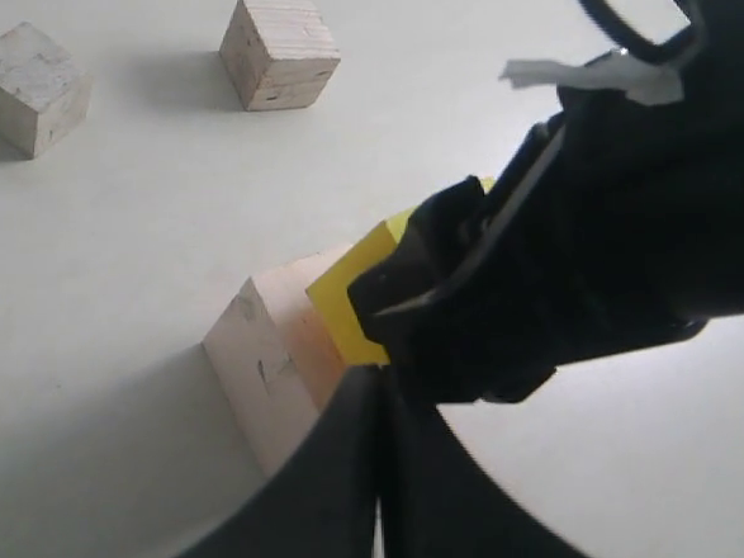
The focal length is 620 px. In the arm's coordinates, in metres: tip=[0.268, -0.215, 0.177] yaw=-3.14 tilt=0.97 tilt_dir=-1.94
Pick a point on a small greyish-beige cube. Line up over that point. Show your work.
Small greyish-beige cube: at (33, 93)
Going straight down, the gripper lands at: (171, 519)
Gap right in the image ≈ -0.098 m
Gap up in the image ≈ 0.172 m
Image right, in the arm's axes = (cos(yaw), sin(yaw)) = (cos(-3.14), sin(-3.14)) = (-1.000, -0.002)
Image up, in the arm's axes = (-sin(yaw), cos(yaw)) = (0.002, -1.000)
Move = gap right · image right + gap up · image up = -0.098 · (-1.000, -0.002) + 0.172 · (0.002, -1.000) = (0.098, -0.172) m
Goal = tip + move = (0.268, -0.215) + (0.098, -0.172) = (0.366, -0.387) m
Distance to move = √(0.098² + (-0.172)²) = 0.198 m
Lined up before the move (within 0.02 m)? 0.198 ≥ 0.02, so no
